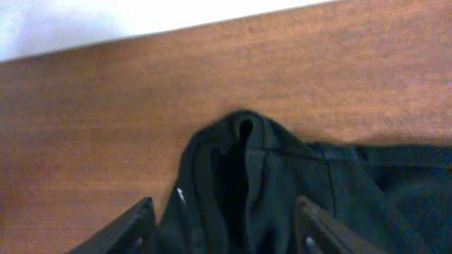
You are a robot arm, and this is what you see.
Input: How far left or right should I steer the arm to line up with the black cloth at column 378, row 186? Report lengths in cm.
Output: right by 10.3 centimeters
Input: Along the approach vector, what's the offset from the TCP to the black cloth at column 378, row 186? Report lengths in cm.
Output: 4.9 centimeters
